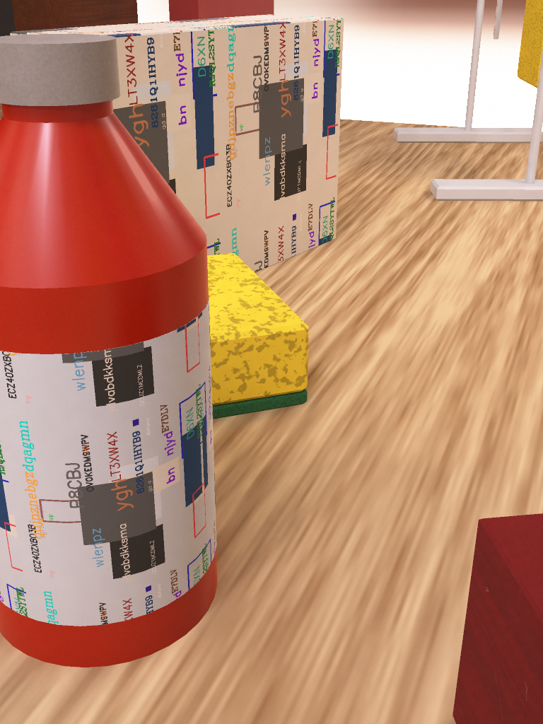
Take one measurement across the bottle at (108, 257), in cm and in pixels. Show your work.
Physical size ≈ 16.4 cm
Endpoints: (108, 36), (108, 665)
Size in the image = 665 − 36 = 629 px
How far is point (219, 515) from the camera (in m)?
0.296
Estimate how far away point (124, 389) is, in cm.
19.9
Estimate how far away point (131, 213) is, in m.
0.194
